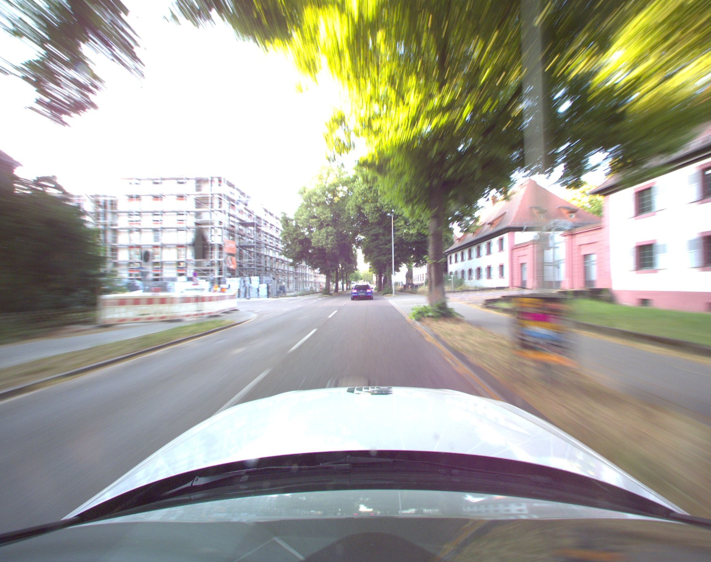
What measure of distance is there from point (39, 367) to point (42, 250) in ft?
23.9

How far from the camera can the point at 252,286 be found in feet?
116

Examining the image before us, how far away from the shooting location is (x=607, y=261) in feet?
54.9

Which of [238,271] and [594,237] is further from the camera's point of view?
[238,271]

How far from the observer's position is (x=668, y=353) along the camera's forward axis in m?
4.91

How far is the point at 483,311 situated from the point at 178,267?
36.1 m

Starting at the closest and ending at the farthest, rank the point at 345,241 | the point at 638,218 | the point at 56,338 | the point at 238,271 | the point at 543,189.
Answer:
1. the point at 543,189
2. the point at 56,338
3. the point at 638,218
4. the point at 238,271
5. the point at 345,241

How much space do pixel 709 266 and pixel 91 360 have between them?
2166 centimetres

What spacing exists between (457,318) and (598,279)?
607 inches

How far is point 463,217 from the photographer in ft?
50.5

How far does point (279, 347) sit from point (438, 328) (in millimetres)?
4402

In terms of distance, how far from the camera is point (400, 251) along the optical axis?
32395 millimetres

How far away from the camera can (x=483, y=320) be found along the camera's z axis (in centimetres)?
952

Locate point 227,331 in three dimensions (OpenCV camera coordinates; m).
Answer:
(-4.28, 1.66, 9.52)

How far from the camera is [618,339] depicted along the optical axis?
6.05 m

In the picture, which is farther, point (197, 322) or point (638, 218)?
point (638, 218)

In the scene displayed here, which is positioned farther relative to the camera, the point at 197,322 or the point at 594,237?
the point at 594,237

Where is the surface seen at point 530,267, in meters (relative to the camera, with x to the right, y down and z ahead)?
(16.28, -1.25, 25.17)

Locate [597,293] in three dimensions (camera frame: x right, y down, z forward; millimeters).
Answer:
(14757, 770, 16360)

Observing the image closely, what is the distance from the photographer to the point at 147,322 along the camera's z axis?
40.4ft

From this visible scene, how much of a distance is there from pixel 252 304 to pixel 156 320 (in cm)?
1022

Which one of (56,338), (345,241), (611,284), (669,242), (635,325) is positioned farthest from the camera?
(345,241)

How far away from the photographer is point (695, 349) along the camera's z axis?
4802 mm
